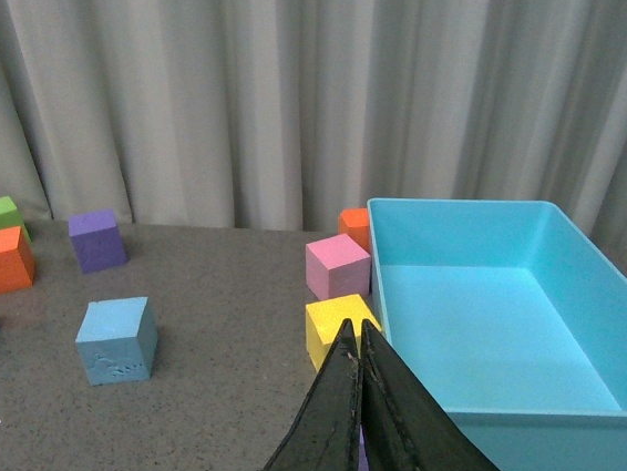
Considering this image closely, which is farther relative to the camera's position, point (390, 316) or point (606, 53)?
point (606, 53)

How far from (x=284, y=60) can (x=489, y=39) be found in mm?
272

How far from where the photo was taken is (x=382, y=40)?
59.1 centimetres

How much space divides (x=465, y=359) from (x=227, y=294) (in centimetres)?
29.4

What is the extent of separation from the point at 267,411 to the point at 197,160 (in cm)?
38.9

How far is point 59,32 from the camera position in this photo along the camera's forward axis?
1.846ft

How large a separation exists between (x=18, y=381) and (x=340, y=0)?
58.6 cm

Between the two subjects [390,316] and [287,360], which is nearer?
[287,360]

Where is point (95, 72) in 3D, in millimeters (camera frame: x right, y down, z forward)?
(-305, -228, 608)

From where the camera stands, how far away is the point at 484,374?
454mm

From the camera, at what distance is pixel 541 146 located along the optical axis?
625 mm

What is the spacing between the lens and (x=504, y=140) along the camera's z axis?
0.672m

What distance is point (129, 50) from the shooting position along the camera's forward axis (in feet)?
1.956

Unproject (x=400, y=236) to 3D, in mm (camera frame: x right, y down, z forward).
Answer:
(119, 1, 604)

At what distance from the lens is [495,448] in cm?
32.3

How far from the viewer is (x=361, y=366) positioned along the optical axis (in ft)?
0.272

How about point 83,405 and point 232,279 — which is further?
point 232,279

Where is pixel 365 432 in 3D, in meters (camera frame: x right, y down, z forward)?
(0.010, 0.038, 0.085)

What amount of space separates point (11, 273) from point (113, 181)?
0.201 meters

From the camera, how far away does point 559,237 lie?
1.789ft

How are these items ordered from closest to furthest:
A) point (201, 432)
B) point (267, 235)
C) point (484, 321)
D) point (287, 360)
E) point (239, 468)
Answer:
point (239, 468) < point (201, 432) < point (287, 360) < point (484, 321) < point (267, 235)

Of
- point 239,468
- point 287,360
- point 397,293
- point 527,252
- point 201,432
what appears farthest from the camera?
point 527,252

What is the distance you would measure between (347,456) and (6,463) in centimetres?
43.8
